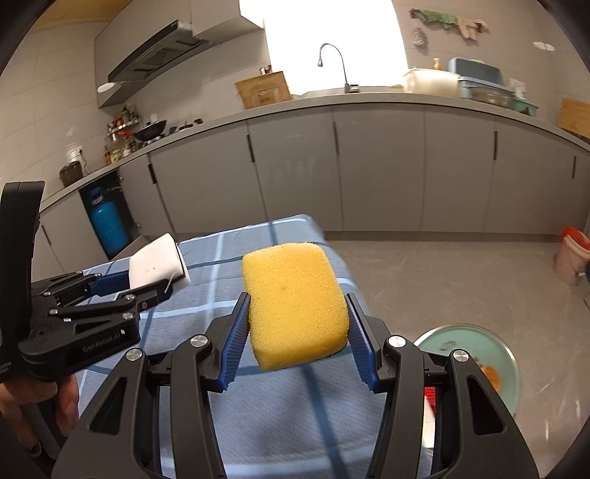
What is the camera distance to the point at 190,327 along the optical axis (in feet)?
0.840

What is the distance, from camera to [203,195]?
1316 millimetres

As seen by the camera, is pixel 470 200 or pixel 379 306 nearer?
pixel 379 306

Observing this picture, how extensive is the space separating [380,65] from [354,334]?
1661mm

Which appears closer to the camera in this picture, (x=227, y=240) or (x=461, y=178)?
(x=227, y=240)

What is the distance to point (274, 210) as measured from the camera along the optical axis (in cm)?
125.3

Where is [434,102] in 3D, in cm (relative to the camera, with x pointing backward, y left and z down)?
(-71.7, -60.7, -60.9)

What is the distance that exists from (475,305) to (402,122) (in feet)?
2.788

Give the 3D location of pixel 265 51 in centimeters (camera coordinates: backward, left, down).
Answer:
(-119.6, 21.5, -137.6)

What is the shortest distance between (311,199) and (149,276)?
41.24 inches

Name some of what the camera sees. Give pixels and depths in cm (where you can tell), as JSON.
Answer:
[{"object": "pale green round bin", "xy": [468, 350]}, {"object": "yellow sponge", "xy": [295, 305], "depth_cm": 11.1}, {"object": "white sponge", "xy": [156, 264], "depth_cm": 17.0}]

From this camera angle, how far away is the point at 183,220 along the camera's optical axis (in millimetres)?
1475

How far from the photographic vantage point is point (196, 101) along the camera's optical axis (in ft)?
4.952

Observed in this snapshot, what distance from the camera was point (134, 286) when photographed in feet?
0.510

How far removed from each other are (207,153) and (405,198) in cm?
109.3

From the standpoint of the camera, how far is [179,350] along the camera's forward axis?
66 millimetres

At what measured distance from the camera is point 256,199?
1.241 meters

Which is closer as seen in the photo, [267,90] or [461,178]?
[461,178]
